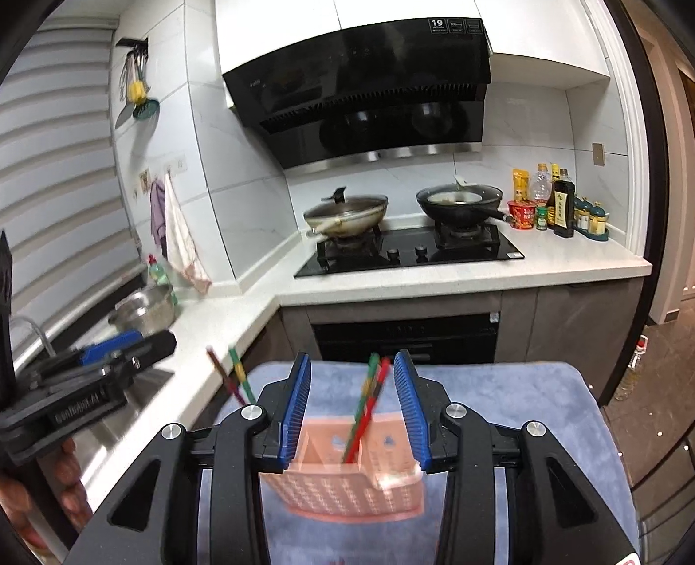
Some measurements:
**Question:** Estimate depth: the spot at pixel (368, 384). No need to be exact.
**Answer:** 10 inches

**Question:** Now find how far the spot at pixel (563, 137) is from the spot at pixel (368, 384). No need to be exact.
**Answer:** 57 inches

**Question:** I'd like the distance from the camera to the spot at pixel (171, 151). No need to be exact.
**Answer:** 28 inches

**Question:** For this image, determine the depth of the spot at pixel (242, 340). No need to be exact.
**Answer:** 26 inches

